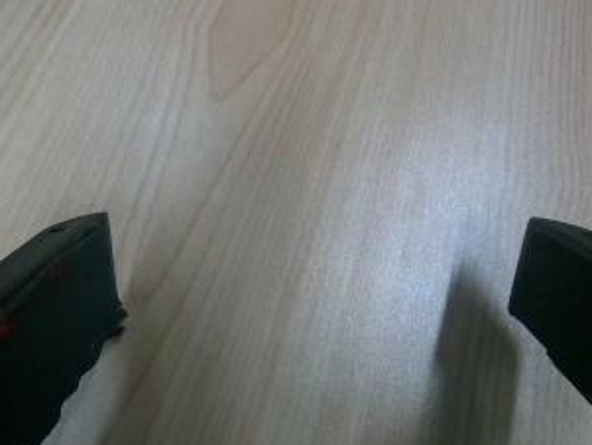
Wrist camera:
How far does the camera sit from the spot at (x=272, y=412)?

9.3cm

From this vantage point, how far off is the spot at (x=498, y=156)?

11.9cm

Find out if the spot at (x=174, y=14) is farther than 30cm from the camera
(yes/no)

No

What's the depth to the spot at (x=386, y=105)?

12.2cm

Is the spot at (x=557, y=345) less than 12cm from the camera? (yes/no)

Yes

